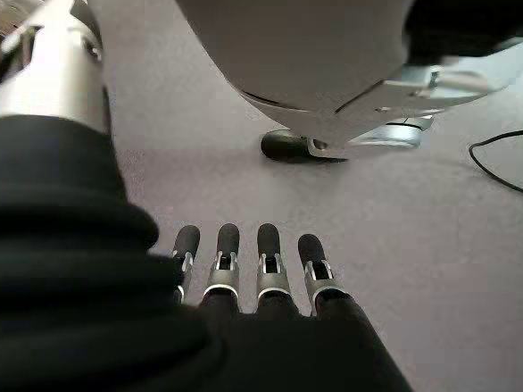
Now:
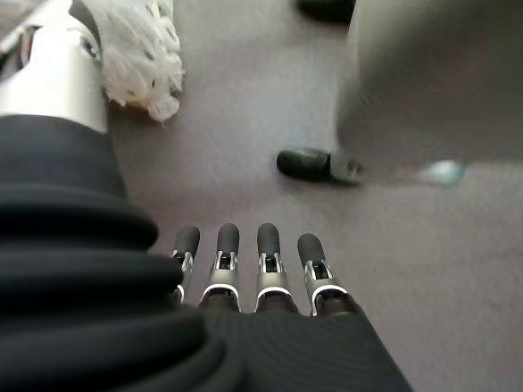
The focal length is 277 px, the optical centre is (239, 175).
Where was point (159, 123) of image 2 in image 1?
hidden
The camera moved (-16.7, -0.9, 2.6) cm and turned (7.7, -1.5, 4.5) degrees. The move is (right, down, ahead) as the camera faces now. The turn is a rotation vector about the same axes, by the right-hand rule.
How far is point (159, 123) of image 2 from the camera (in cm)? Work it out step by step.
In image 1: hidden, so can't triangulate
Depth ≈ 48.8 cm
